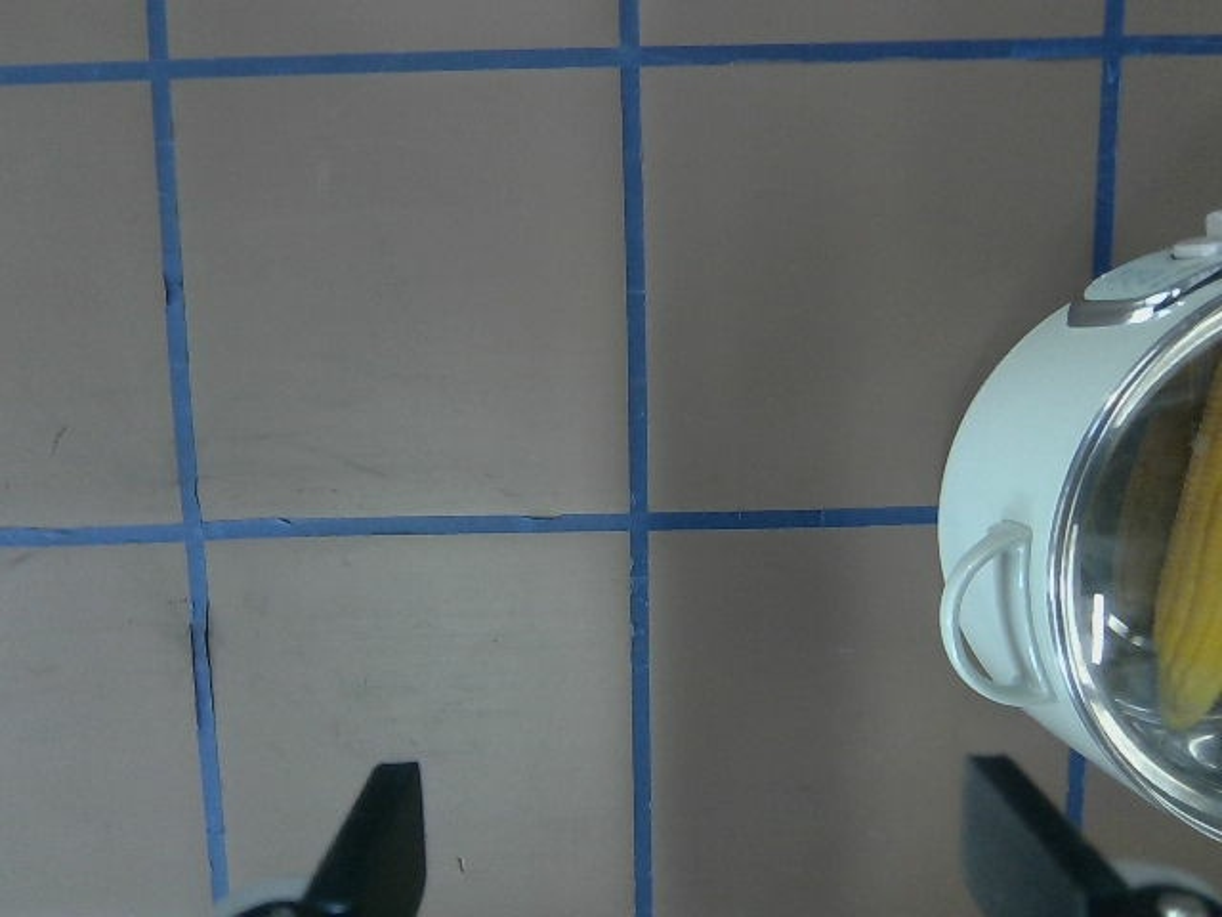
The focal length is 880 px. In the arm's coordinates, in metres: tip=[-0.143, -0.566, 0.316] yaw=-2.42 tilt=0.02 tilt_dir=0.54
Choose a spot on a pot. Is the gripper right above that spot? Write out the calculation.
Pot: pixel (1072, 453)
Spot straight below the gripper: (650, 509)
Error right in the image ≈ 0.157 m
Error up in the image ≈ 0.042 m
Image right, in the arm's axes = (cos(yaw), sin(yaw)) = (cos(-2.42), sin(-2.42)) = (-0.751, -0.661)
Image up, in the arm's axes = (-sin(yaw), cos(yaw)) = (0.661, -0.751)
Move = error right × image right + error up × image up = 0.157 × (-0.751, -0.661) + 0.042 × (0.661, -0.751) = (-0.090, -0.135) m
New position = tip + move = (-0.143, -0.566) + (-0.090, -0.135) = (-0.233, -0.701) m
Distance to move = √((-0.090)² + (-0.135)²) = 0.162 m
Lined up (within 0.02 m)? 0.162 ≥ 0.02, so no
